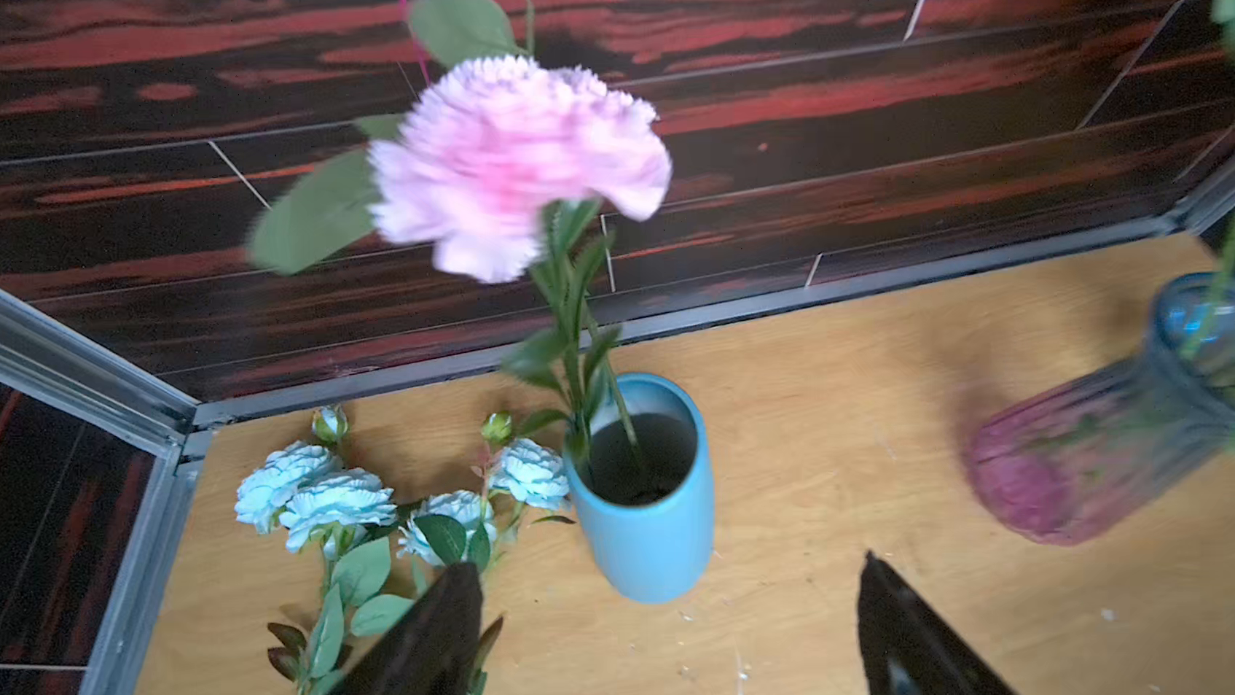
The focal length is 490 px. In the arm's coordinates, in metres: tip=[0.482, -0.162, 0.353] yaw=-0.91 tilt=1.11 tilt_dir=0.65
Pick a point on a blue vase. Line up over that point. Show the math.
Blue vase: pixel (645, 529)
Going straight down, the gripper lands at: (652, 667)
Error right in the image ≈ -0.005 m
Error up in the image ≈ 0.048 m
Image right, in the arm's axes = (cos(yaw), sin(yaw)) = (cos(-0.91), sin(-0.91)) = (0.614, -0.790)
Image up, in the arm's axes = (-sin(yaw), cos(yaw)) = (0.790, 0.614)
Move = error right × image right + error up × image up = -0.005 × (0.614, -0.790) + 0.048 × (0.790, 0.614) = (0.035, 0.033) m
New position = tip + move = (0.482, -0.162) + (0.035, 0.033) = (0.517, -0.129) m
Length of the move = √(0.035² + 0.033²) = 0.048 m
Already lined up (within 0.02 m)? 0.048 ≥ 0.02, so no
